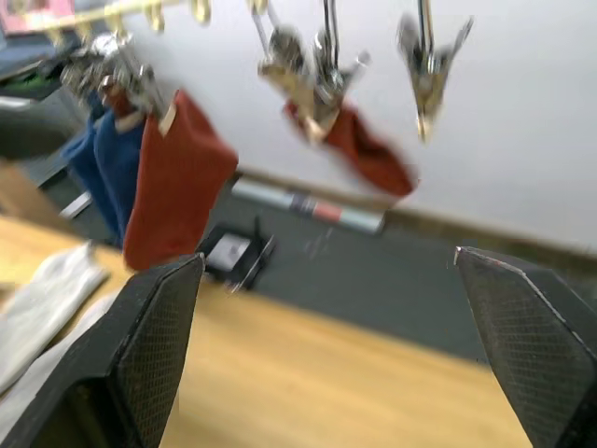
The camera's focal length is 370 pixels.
### Of the spot at (x=20, y=278) and the spot at (x=541, y=287), which has the smaller depth?
spot at (x=541, y=287)

### Of the spot at (x=493, y=279) and the spot at (x=140, y=381), which has the smaller depth?
spot at (x=140, y=381)

### Of the spot at (x=46, y=271) and the spot at (x=121, y=426), which has the smaller depth?
spot at (x=121, y=426)

### Quick one: depth of the spot at (x=14, y=380)? In meters, please.
0.347

